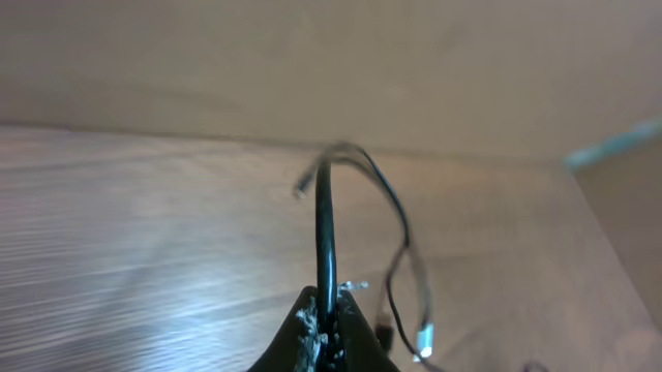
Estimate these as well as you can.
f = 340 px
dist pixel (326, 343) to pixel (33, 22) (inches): 9.4
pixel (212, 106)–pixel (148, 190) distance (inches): 3.5
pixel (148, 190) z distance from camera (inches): 11.1
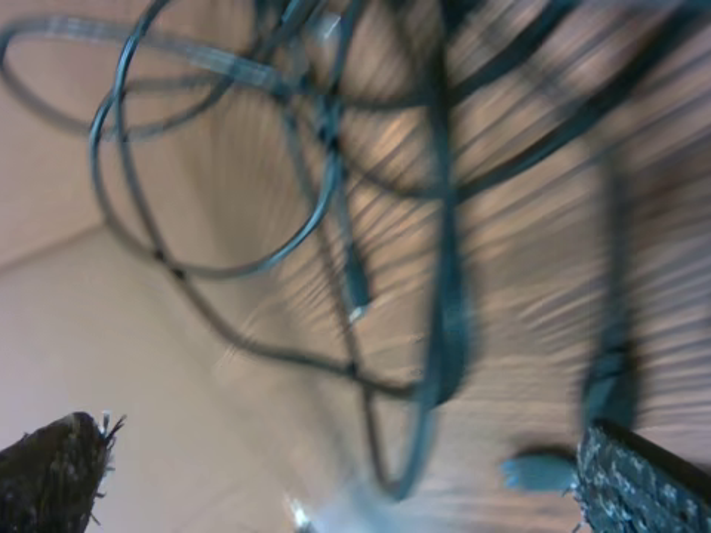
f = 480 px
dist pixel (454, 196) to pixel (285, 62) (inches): 3.6
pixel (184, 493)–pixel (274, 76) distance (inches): 38.3
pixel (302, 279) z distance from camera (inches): 11.8
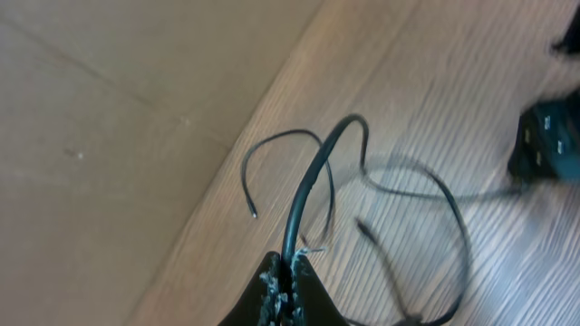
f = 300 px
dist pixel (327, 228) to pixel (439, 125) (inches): 8.3
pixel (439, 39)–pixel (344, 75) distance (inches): 5.8
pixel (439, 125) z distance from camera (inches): 15.7
